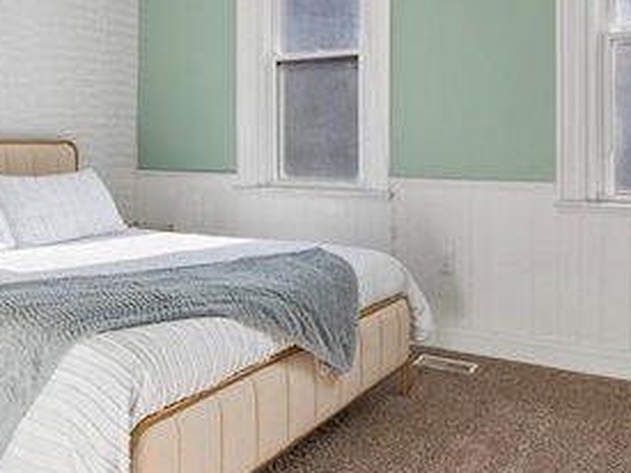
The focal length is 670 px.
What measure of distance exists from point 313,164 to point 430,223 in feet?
2.74

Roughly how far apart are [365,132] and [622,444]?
6.26 ft

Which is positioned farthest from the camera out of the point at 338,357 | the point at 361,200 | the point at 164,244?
the point at 361,200

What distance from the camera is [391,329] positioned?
8.98ft

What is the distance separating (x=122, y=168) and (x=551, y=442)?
307cm

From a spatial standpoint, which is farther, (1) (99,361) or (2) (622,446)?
(2) (622,446)

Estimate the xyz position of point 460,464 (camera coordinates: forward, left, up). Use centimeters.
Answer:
(236, -48, -74)

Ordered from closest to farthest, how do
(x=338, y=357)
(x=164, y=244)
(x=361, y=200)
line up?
(x=338, y=357) < (x=164, y=244) < (x=361, y=200)

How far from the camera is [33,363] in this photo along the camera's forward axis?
1.67 m

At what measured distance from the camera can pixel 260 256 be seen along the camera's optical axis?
265cm

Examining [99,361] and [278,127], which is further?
[278,127]

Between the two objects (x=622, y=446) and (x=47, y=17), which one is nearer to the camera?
(x=622, y=446)

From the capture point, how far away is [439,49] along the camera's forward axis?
3342mm

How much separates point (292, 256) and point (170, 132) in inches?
83.7

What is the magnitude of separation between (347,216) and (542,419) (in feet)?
4.83

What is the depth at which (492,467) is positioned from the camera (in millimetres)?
2353

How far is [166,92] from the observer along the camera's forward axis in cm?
430

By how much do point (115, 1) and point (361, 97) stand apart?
1802mm

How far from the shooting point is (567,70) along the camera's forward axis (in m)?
3.03

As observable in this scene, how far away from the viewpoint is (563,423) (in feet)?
8.80

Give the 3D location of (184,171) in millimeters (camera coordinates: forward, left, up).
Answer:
(4305, 847, 438)

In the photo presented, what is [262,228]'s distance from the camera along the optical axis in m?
4.04

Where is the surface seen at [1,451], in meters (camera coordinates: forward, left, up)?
(1.73, 0.77, -0.51)
